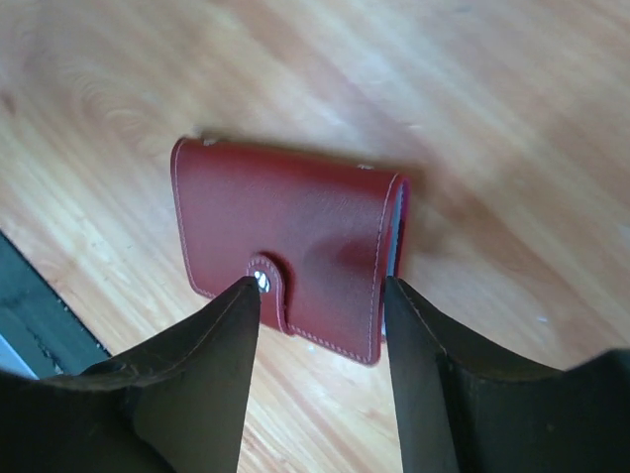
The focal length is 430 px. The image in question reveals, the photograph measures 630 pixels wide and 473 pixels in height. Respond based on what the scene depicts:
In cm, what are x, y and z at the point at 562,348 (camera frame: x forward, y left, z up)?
(14.8, -8.7, -4.0)

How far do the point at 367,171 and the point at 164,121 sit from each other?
0.357ft

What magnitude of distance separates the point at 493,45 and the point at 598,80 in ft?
0.100

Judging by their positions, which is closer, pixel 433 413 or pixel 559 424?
pixel 559 424

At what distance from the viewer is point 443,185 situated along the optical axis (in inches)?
5.82

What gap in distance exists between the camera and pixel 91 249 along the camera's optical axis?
27.5 cm

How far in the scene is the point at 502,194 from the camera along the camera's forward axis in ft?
0.456

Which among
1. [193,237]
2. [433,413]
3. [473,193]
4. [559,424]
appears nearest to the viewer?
[559,424]

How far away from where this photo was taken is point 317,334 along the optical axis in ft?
0.588

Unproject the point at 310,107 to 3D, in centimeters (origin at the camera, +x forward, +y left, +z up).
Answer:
(16.2, 0.2, 4.9)

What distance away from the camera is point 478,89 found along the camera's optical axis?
0.131 m

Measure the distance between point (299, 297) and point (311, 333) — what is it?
1.7 centimetres

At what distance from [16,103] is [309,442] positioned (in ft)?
0.872

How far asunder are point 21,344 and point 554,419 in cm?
44.8

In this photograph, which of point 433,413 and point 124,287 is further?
point 124,287

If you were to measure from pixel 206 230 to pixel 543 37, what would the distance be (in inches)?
5.67

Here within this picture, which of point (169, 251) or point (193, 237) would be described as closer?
point (193, 237)

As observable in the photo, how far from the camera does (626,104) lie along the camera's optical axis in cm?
11.4

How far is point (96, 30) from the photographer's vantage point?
0.202m

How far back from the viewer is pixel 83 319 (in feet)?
1.041

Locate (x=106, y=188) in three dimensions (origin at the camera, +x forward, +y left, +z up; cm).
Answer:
(24.3, 11.9, 2.7)

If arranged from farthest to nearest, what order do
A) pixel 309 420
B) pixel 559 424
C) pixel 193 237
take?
pixel 309 420, pixel 193 237, pixel 559 424

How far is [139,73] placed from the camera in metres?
0.199
